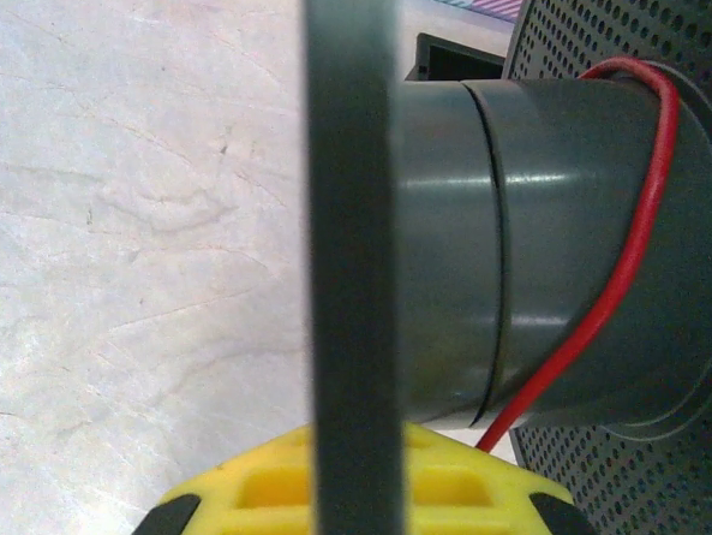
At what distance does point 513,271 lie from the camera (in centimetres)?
8.0

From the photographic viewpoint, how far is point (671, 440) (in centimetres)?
9.6

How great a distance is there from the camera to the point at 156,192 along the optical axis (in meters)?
0.36

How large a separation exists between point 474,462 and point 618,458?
0.207ft

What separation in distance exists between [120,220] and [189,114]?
103 mm

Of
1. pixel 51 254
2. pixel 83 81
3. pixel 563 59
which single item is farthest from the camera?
pixel 83 81

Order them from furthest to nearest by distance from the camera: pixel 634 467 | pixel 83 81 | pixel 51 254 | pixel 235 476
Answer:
1. pixel 83 81
2. pixel 51 254
3. pixel 634 467
4. pixel 235 476

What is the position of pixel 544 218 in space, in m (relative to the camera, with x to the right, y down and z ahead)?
(0.032, -0.008, 0.080)

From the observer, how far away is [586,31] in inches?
4.94

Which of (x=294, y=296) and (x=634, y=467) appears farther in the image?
(x=294, y=296)

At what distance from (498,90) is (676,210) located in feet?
0.13

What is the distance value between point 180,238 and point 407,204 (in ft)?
1.04

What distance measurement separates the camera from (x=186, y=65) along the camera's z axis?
39.2 cm

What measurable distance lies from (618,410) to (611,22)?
0.303 feet

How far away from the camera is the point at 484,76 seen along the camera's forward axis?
0.41 m

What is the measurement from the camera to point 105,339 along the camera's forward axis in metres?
0.33

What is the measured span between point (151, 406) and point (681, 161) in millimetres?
343

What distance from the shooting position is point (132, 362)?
13.21 inches

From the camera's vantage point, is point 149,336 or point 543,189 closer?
point 543,189

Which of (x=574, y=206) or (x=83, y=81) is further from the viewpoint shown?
(x=83, y=81)

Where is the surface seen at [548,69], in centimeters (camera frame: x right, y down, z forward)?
(6.1, -6.3, 14.9)

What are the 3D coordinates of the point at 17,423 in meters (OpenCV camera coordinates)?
(-0.222, 0.102, 0.307)

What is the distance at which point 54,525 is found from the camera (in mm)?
303
